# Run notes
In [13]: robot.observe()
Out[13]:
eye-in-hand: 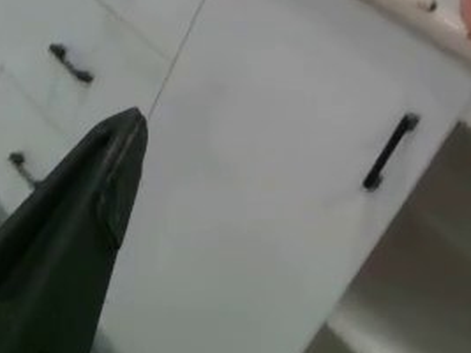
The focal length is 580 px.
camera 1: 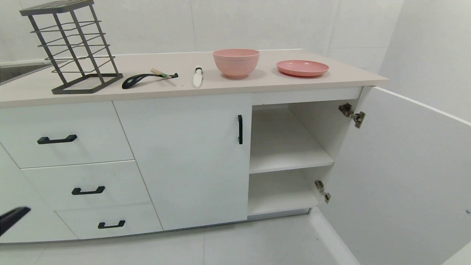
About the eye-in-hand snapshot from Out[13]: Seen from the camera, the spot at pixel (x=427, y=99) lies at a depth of 59.2 centimetres.
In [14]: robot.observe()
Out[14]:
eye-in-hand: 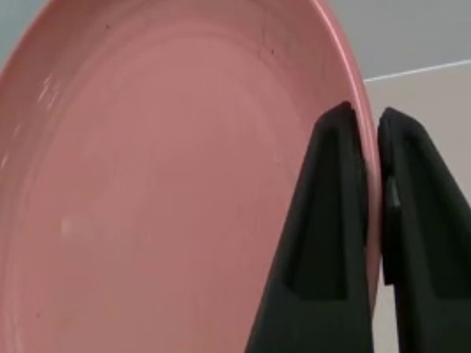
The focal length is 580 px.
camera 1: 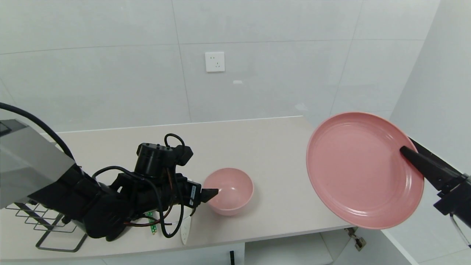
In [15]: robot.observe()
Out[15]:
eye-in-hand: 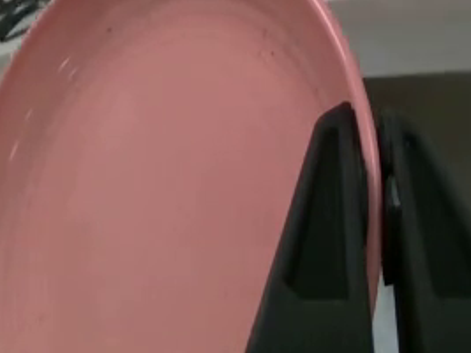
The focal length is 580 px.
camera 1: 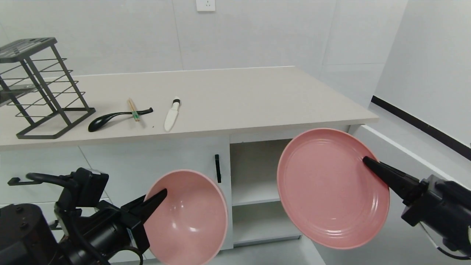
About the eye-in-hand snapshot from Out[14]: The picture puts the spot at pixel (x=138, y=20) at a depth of 17.4 centimetres.
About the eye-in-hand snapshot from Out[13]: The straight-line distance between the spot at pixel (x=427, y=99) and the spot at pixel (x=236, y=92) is 26.9 centimetres.
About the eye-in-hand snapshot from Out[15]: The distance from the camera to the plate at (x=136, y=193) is 17.7 centimetres.
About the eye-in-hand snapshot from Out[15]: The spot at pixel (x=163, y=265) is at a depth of 16.7 centimetres.
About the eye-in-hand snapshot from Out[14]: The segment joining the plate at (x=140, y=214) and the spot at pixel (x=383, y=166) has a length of 9.0 centimetres.
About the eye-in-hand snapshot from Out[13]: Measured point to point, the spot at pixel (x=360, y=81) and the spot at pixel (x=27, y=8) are 68.6 centimetres apart.
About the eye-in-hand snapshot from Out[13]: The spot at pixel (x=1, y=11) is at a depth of 111.5 centimetres.
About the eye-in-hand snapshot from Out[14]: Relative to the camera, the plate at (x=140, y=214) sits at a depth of 17.4 centimetres.
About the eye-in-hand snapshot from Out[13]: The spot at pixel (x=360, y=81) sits 64.3 centimetres from the camera.
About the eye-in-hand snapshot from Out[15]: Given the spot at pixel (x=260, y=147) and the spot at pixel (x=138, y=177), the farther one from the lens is the spot at pixel (x=138, y=177).
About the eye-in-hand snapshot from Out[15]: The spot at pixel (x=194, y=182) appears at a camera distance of 16.3 centimetres.
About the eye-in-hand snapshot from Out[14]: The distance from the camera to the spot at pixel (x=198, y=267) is 15.7 centimetres.
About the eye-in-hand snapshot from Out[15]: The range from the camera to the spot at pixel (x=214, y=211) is 15.7 centimetres.
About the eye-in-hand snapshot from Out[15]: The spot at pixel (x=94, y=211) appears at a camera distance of 18.7 centimetres.
